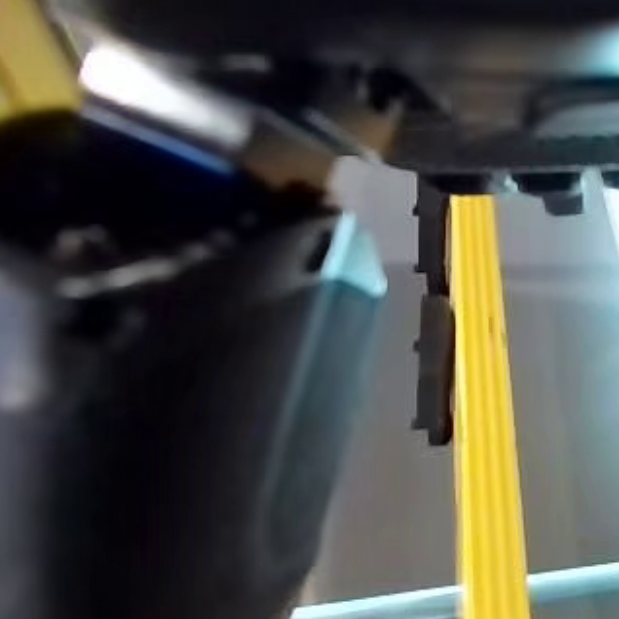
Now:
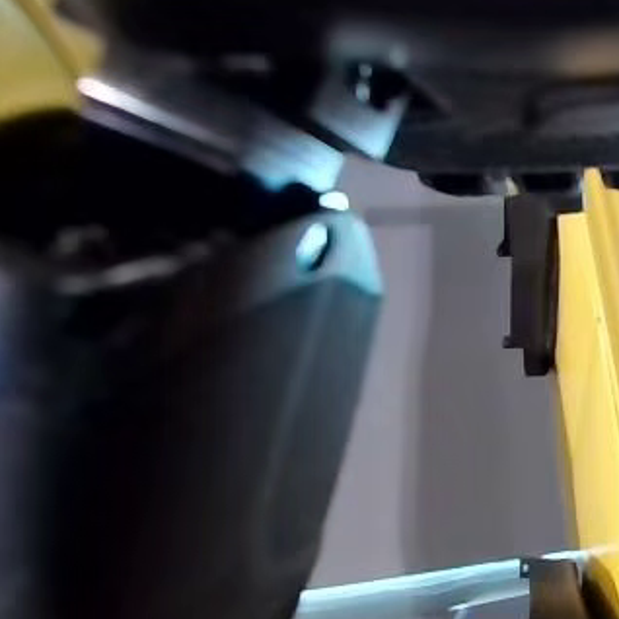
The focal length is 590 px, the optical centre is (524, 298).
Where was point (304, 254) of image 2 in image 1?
on the gripper
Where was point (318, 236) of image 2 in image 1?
on the gripper
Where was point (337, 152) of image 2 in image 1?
on the gripper
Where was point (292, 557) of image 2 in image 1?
on the gripper
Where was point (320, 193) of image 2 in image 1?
on the gripper
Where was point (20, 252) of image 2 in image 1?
on the gripper
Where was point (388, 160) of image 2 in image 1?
on the gripper
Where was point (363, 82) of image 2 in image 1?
on the gripper
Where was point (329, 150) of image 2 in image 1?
on the gripper
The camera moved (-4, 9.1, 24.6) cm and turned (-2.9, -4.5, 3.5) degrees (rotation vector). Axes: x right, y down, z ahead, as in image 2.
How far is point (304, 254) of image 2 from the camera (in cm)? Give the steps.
Same point in image 1: it moves with the camera, so can't triangulate
Depth by eye ≈ 5.7 cm
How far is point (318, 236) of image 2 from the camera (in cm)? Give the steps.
Same point in image 1: it moves with the camera, so can't triangulate
Depth by eye ≈ 5.8 cm
